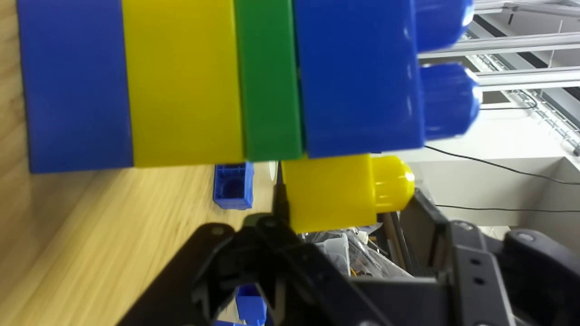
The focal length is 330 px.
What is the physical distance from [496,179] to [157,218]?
214.3cm

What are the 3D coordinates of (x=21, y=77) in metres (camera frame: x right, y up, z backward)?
(-0.093, 0.030, -0.115)

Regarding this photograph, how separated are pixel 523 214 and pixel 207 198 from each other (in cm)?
219.1

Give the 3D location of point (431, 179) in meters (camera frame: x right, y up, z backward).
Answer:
(0.845, -0.089, -1.984)

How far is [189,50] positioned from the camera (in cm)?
11.4

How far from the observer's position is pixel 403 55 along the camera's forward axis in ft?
0.349

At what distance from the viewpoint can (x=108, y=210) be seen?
0.539 feet

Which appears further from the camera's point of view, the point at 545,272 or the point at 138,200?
the point at 138,200

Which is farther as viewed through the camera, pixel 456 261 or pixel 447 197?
pixel 447 197

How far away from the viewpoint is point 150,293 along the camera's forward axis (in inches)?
3.38

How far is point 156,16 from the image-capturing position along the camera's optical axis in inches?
4.46

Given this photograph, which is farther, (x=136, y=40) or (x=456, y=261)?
(x=136, y=40)

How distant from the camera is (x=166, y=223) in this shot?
22.6cm

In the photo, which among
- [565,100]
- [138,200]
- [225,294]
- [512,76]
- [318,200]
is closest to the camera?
[225,294]

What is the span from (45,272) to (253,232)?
0.264ft

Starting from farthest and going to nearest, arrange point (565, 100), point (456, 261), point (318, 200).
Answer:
point (565, 100)
point (318, 200)
point (456, 261)

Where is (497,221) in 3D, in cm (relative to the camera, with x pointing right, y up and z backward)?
(124.6, -34.1, -199.9)

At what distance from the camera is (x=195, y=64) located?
0.376ft

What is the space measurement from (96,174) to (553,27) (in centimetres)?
361.5

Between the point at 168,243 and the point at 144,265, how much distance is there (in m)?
0.032

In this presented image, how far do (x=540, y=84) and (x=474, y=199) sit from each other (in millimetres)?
1271

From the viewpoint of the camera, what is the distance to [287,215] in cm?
13.0

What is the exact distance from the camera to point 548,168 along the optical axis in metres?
1.868
